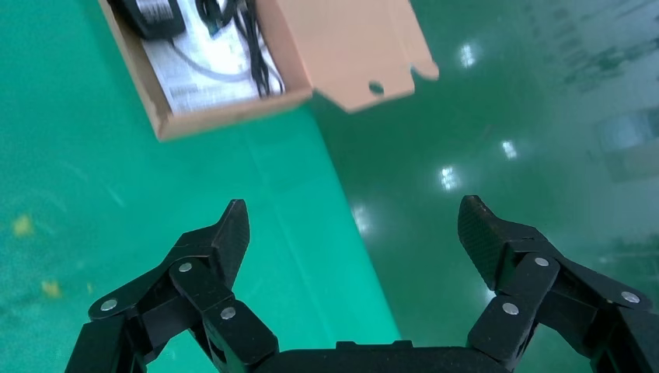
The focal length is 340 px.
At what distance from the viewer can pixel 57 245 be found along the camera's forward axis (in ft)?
0.930

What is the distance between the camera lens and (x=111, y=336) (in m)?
0.077

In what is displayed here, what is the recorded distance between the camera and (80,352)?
0.241 feet

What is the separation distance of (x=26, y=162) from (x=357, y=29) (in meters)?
0.383

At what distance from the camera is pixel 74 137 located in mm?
306

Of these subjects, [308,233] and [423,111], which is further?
[423,111]

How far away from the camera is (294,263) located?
15.83 inches

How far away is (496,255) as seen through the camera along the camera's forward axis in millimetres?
117

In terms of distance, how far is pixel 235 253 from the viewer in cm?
12.7

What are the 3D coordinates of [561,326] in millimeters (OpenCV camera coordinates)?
(69, 41, 101)

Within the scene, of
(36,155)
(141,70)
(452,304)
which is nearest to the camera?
(36,155)

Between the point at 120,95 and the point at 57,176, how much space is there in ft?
0.318

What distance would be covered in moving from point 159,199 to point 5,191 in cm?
11.3

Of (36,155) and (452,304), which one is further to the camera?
(452,304)

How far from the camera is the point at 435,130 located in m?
0.600

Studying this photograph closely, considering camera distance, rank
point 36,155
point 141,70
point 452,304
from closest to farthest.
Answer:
point 36,155
point 141,70
point 452,304

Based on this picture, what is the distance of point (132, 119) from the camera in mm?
336

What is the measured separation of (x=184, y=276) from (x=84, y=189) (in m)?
0.275

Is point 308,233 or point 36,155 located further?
point 308,233

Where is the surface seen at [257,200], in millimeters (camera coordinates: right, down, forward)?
(-86, 12, 392)

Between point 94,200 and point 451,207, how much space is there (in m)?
0.508

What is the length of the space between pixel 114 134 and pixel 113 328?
304mm

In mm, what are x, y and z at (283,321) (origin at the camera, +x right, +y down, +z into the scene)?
(-54, 147, 379)
